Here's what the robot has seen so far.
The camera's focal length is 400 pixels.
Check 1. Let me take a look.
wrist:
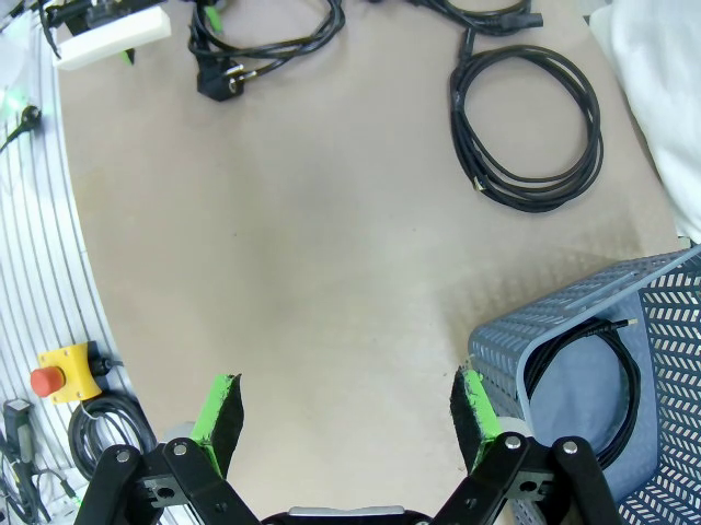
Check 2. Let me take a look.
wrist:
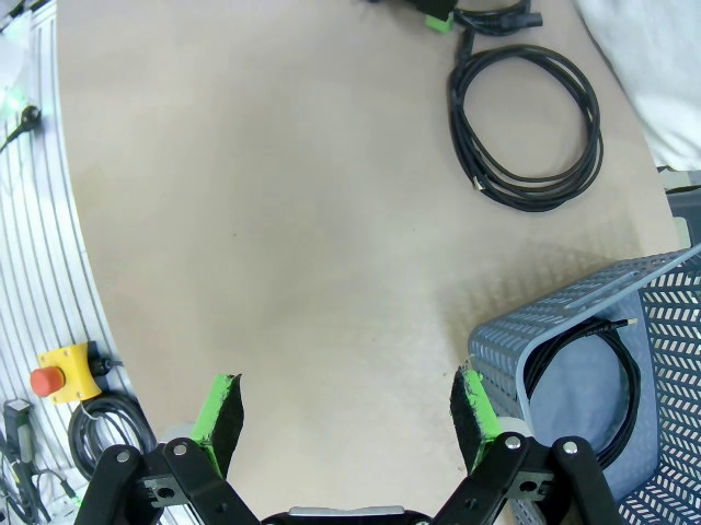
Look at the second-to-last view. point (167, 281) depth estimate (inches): 13.0
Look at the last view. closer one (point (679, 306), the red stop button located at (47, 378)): point (679, 306)
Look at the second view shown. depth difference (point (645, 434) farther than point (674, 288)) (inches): 2.2
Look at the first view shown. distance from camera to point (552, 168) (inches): 13.4
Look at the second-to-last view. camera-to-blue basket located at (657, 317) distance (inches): 12.4
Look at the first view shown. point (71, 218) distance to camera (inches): 18.3
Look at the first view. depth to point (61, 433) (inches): 18.2
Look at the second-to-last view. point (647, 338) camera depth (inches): 13.2
